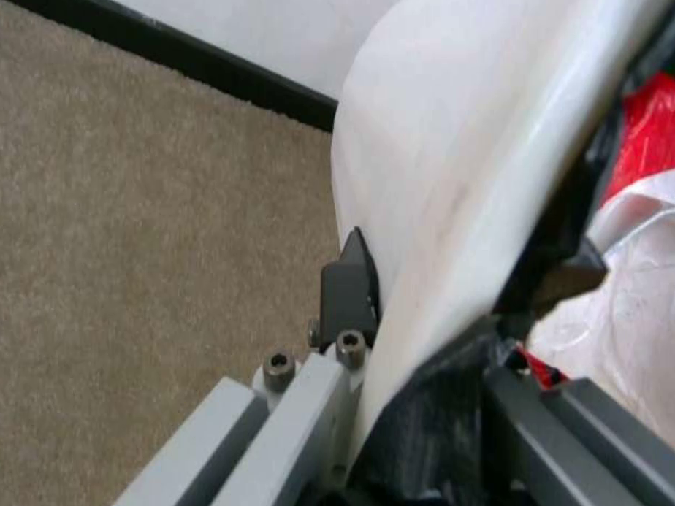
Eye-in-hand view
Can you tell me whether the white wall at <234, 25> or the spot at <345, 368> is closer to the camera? The spot at <345, 368> sits closer.
